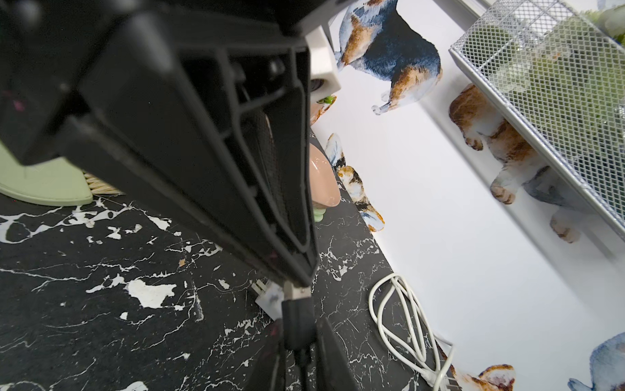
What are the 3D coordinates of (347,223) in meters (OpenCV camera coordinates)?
(0.080, 0.061, 0.530)

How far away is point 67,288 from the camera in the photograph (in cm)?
17.8

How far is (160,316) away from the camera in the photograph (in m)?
0.210

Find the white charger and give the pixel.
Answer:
(270, 297)

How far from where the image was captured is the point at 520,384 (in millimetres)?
455

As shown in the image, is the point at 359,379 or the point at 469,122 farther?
the point at 469,122

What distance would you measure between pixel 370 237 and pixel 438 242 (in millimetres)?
149

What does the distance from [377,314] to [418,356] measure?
0.328 ft

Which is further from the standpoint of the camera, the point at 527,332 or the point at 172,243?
the point at 527,332

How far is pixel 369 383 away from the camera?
0.062 m

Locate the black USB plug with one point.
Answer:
(294, 310)

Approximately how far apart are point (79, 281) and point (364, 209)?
0.565 meters

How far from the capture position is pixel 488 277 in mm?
482

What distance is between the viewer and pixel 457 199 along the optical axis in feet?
1.672

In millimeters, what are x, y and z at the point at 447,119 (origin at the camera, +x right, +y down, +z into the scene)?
(297, -156, 518)

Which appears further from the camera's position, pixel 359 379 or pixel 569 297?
pixel 569 297

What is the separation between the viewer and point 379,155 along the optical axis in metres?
0.607

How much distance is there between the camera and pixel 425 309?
54.5 cm

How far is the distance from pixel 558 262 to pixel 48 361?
2.239 feet
